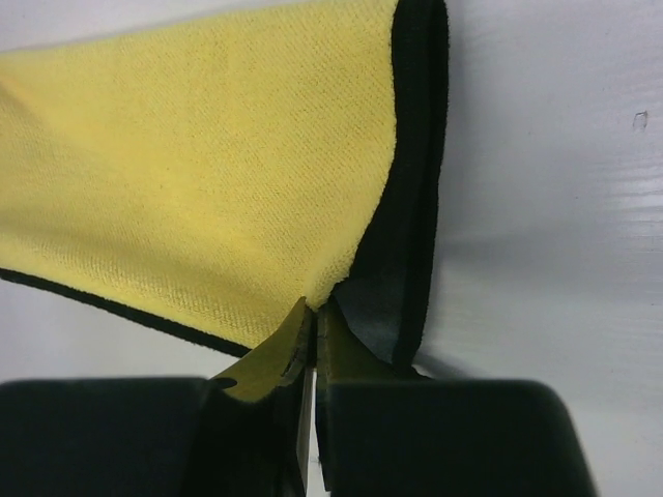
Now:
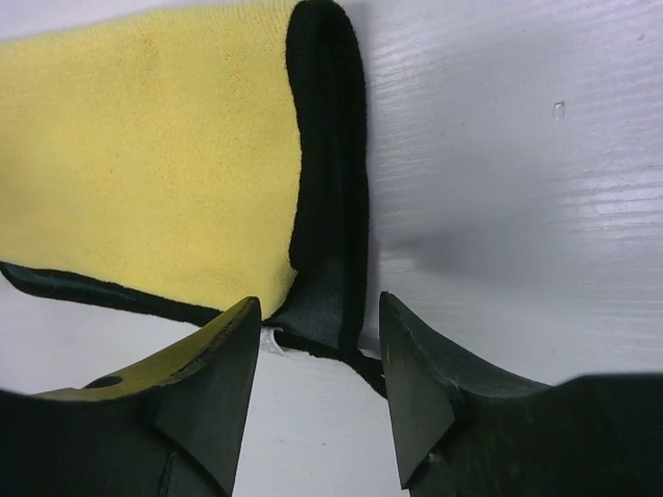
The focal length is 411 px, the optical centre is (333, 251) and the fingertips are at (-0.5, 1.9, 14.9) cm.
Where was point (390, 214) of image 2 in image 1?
[454, 220]
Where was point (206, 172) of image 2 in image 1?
[264, 185]
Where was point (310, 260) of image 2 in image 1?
[370, 268]
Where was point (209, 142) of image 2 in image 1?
[273, 149]
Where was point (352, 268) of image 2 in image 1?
[413, 278]
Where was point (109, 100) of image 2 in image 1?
[165, 109]
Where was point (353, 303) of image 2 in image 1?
[412, 316]
